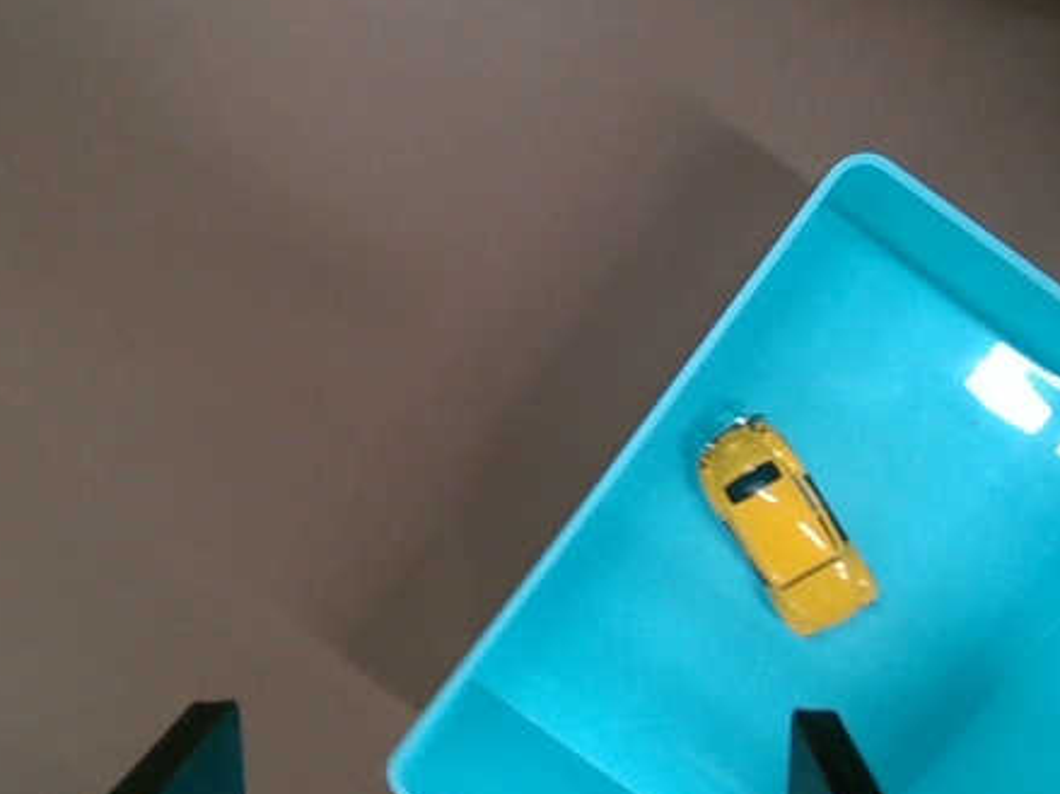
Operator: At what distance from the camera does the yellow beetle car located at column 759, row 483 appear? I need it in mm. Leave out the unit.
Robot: 422
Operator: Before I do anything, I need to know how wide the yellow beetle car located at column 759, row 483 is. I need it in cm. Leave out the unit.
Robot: 4.2
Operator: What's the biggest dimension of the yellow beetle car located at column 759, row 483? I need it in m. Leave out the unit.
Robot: 0.104
